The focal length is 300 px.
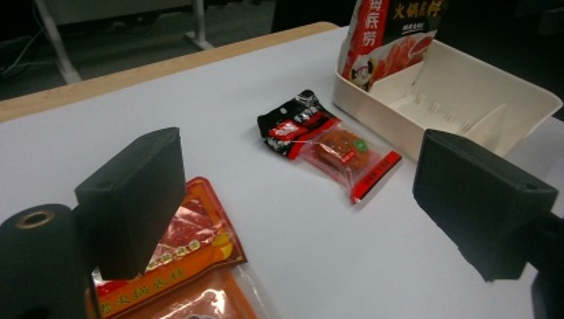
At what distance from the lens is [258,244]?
26.2 cm

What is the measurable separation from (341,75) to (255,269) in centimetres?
27.2

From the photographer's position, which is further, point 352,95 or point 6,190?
point 352,95

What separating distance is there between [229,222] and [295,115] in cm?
17.6

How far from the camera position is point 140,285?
0.704ft

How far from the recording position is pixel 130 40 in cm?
185.9

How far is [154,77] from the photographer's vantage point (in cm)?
44.4

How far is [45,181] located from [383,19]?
15.84 inches

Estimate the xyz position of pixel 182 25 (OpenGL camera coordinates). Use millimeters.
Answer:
(-710, 961, -2115)

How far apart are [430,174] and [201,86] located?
38.4 cm

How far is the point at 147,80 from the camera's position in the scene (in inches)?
17.15

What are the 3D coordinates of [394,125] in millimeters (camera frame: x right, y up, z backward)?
(136, 41, -358)

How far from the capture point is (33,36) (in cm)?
160.6

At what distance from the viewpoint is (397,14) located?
14.09 inches

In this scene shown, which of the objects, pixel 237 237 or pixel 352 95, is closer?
pixel 237 237

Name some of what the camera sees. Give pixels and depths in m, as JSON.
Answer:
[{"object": "orange packets", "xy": [177, 269], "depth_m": 0.227}, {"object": "small packet", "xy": [327, 140], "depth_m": 0.344}, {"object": "tray", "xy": [375, 107], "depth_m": 0.367}]

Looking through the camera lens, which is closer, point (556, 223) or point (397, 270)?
point (556, 223)

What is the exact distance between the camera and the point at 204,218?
0.260 meters
